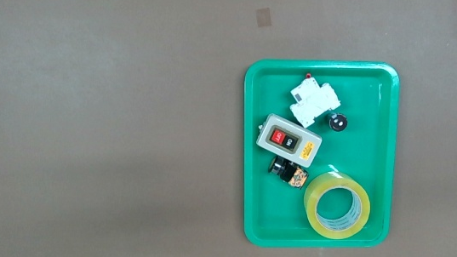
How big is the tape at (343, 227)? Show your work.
True span ~ 11.7 cm
Edge pixels: (329, 172), (345, 237)
Apparent span = sqrt((345 - 329)**2 + (237 - 172)**2) = 67 px
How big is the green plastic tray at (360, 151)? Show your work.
True span ~ 32.8 cm
Edge pixels: (321, 61), (321, 246)
Apparent span = 246 - 61 = 185 px
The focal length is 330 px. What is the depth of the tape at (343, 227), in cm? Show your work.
Depth = focal length * true span / apparent span = 330 * 11.7 / 67 = 57.6 cm
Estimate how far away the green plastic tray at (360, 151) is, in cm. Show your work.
Depth = focal length * true span / apparent span = 330 * 32.8 / 185 = 58.5 cm
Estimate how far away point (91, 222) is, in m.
0.613
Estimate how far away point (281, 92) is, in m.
0.577
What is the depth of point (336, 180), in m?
0.567
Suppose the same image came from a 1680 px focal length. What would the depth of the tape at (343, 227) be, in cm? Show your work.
Depth = focal length * true span / apparent span = 1680 * 11.7 / 67 = 293.4 cm
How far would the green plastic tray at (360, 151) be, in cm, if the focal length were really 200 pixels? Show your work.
Depth = focal length * true span / apparent span = 200 * 32.8 / 185 = 35.5 cm
